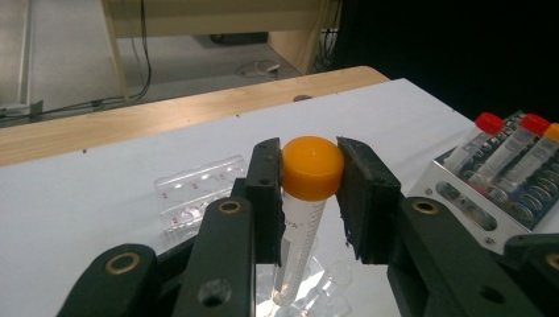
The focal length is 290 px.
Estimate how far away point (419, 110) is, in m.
0.52
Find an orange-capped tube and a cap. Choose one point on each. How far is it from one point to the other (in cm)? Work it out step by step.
Orange-capped tube: at (313, 157), depth ≈ 9.3 cm
Cap: at (489, 123), depth ≈ 25.9 cm
Offset across the image ≈ 18.5 cm
Depth offset = 25.9 - 9.3 = 16.6 cm
Total distance = √(offset across the image² + depth offset²) = √(18.5² + 16.6²) = 24.9 cm
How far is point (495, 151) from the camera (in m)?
0.33
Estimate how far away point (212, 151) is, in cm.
36.4
